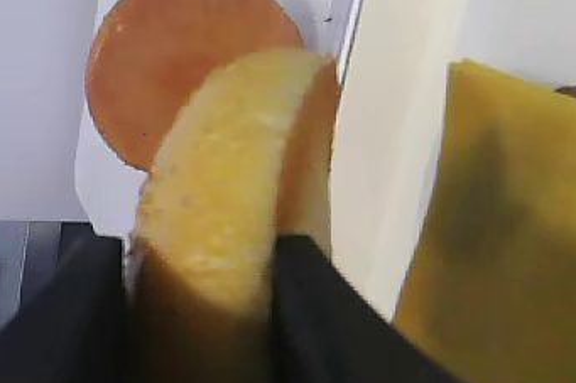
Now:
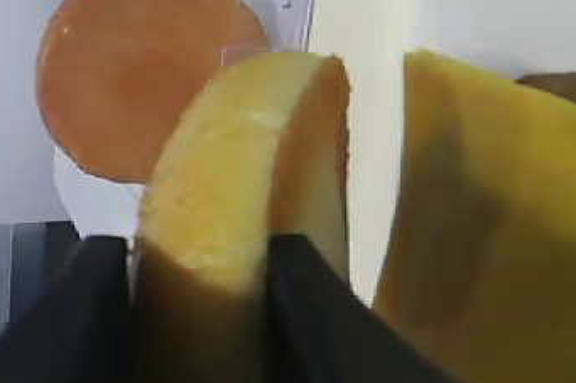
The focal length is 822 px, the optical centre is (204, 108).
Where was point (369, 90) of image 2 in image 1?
[405, 103]
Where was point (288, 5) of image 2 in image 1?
[328, 20]
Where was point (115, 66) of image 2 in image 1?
[163, 66]
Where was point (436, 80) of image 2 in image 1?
[478, 88]
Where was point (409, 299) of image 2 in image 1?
[438, 291]
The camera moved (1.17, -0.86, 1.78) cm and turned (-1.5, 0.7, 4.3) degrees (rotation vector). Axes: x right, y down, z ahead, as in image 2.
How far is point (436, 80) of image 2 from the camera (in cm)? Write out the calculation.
Match in image 1: (478, 88)
Lens distortion: small
With the camera's turn undone = (478, 88) rotated by (1.5, -0.7, -4.3) degrees = (464, 47)
Shift in y = 47 − 80 = -33 px
Pixels from centre = 47 − 108 = -61 px
Depth = (focal length × move down − pixels from centre × move ahead) ÷ shift = (822 × (-0.86) − (-61) × 1.78) ÷ (-33) = (-706.92 − (-108.58)) ÷ (-33) = -598.34 ÷ (-33) = 18.1 cm
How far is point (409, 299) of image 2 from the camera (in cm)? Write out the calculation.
Match in image 1: (438, 291)
Lens distortion: small
With the camera's turn undone = (438, 291) rotated by (1.5, -0.7, -4.3) degrees = (438, 250)
Shift in y = 250 − 299 = -49 px
Pixels from centre = 250 − 108 = 142 px
Depth = (focal length × move down − pixels from centre × move ahead) ÷ shift = (822 × (-0.86) − 142 × 1.78) ÷ (-49) = (-706.92 − 252.76) ÷ (-49) = -959.68 ÷ (-49) = 19.6 cm
